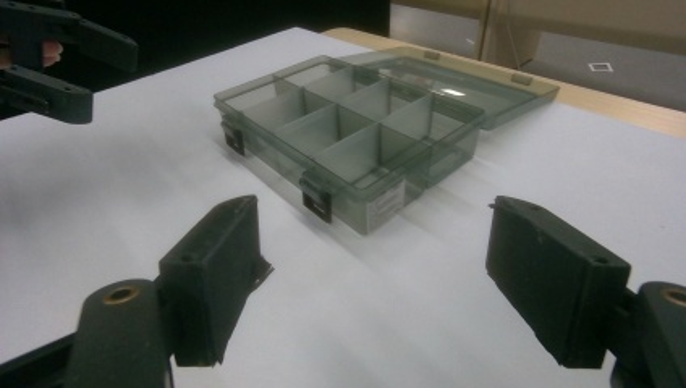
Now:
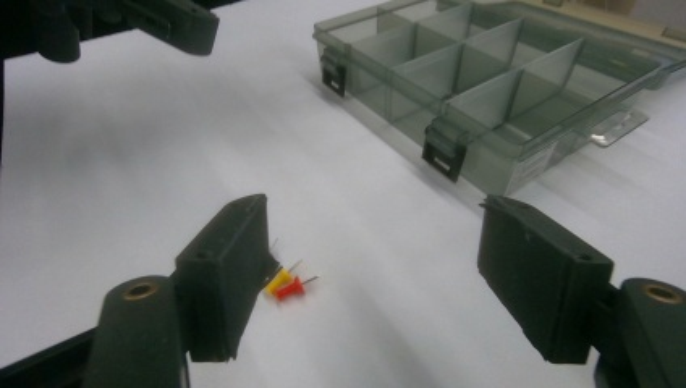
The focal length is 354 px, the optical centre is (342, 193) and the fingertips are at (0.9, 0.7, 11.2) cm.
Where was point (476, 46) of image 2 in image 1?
[348, 104]
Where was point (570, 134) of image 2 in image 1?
[414, 174]
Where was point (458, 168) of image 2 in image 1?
[329, 212]
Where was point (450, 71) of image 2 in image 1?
[331, 127]
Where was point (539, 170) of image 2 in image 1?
[398, 205]
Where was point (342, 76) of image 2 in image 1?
[239, 139]
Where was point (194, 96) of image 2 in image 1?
[106, 164]
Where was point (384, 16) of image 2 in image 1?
[278, 82]
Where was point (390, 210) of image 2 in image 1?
[274, 254]
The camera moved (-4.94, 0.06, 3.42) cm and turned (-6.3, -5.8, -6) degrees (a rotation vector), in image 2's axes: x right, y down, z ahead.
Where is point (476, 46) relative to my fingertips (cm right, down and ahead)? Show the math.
In image 1: (348, 104)
Lens distortion: small
Without the rotation = (348, 104) rotated by (6.3, 5.8, 6) degrees = (397, 63)
Disparity in x = 397 − 476 = -79 px
Pixels from centre = 397 − 342 = 55 px
Depth = (focal length × move right − pixels from centre × move ahead) / disparity = (354 × (-4.94) − 55 × 3.42) / (-79) = (-1748.76 − 188.1) / (-79) = -1936.86 / (-79) = 24.5 cm
Right of the camera ≈ 9.4 cm
Down from the camera ≈ -10.4 cm
From the fingertips = (right, down, depth) − fingertips = (9.4, -10.4, 24.5) − (0.9, 0.7, 11.2) = (8.5, -11.1, 13.3) cm
Between the fingers? no
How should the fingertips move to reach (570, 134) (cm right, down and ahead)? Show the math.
In image 1: (414, 174)
Lens distortion: small
Without the rotation = (414, 174) rotated by (6.3, 5.8, 6) degrees = (457, 143)
Disparity in x = 457 − 570 = -113 px
Pixels from centre = 457 − 342 = 115 px
Depth = (focal length × move right − pixels from centre × move ahead) / disparity = (354 × (-4.94) − 115 × 3.42) / (-113) = (-1748.76 − 393.3) / (-113) = -2142.06 / (-113) = 19.0 cm
Right of the camera = (x − centre x) × depth / focal length = (570 − 342) × 19.0 / 354 = 12.2 cm
Down from the camera = (y − centre y) × depth / focal length = (134 − 193) × 19.0 / 354 = -3.2 cm
From the fingertips = (right, down, depth) − fingertips = (12.2, -3.2, 19.0) − (0.9, 0.7, 11.2) = (11.3, -3.9, 7.8) cm
Between the fingers? no
